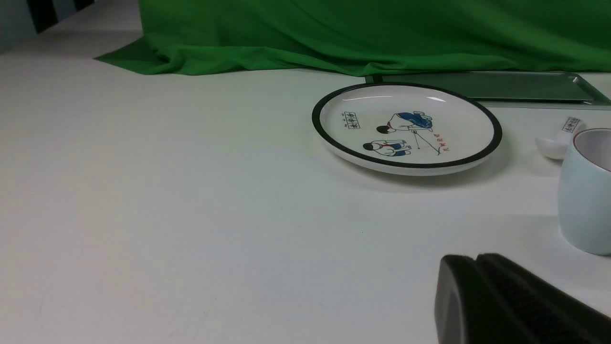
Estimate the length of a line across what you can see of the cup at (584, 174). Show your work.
Actual size ≈ 9.0 cm
Opposite edges: (584, 130), (584, 251)
Size in pixels = 251 - 130 = 121 px
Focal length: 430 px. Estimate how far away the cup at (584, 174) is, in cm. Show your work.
Distance = focal length × actual size / size in pixels = 430 × 9.0 / 121 = 32.0 cm
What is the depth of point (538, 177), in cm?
40.1
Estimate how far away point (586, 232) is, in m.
0.31
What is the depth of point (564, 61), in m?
0.61
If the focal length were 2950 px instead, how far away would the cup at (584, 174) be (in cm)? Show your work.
Distance = focal length × actual size / size in pixels = 2950 × 9.0 / 121 = 219.4 cm
